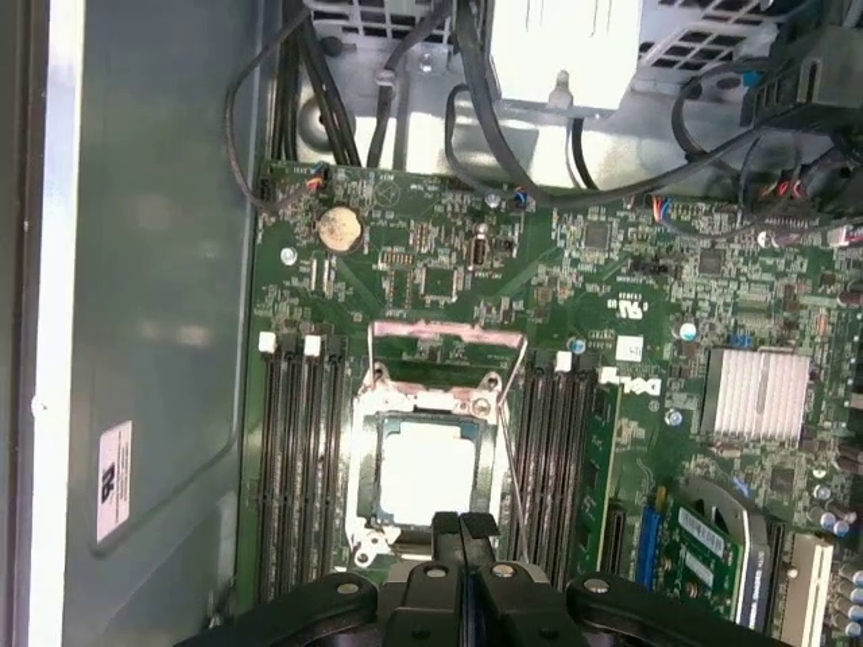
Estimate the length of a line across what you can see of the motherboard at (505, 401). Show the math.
Physical span ≈ 30.7 cm
Edge pixels: (247, 385), (848, 423)
Apparent span = sqrt((848 - 247)^2 + (423 - 385)^2) = 602 px
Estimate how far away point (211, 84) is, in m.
0.20
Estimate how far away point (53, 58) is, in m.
0.10
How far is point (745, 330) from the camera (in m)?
0.27
